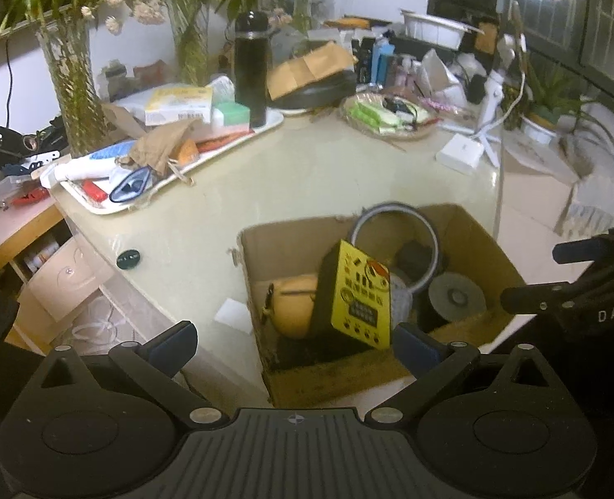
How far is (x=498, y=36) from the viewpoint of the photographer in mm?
951

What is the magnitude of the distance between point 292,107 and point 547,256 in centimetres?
123.0

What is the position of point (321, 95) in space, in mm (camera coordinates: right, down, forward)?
(34, -337, 612)

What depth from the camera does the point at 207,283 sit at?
304mm

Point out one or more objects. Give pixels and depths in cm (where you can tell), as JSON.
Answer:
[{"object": "large grey ring", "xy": [393, 215]}, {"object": "black bottle", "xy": [251, 62], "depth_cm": 48.5}, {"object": "grey disc", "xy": [457, 297], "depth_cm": 24.9}, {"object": "yellow-faced black box", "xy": [360, 297], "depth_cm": 21.5}, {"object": "open cardboard box", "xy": [480, 244], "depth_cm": 27.4}, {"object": "white box", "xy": [461, 153], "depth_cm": 53.4}]

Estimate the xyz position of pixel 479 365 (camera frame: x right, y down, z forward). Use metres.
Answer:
(0.055, 0.036, 0.081)

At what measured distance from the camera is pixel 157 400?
0.061m

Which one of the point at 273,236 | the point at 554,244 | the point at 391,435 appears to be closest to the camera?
the point at 391,435

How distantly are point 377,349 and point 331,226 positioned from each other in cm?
12.8

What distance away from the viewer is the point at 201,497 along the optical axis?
0.036 m

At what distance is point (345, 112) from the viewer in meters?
0.623

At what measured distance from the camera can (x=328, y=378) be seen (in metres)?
0.185

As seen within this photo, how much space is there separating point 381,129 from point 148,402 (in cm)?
61.0

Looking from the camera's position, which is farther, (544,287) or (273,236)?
(273,236)

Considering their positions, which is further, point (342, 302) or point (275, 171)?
point (275, 171)

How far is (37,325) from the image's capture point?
0.545 metres

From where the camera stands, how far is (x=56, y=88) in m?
0.322

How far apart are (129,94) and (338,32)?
638 millimetres
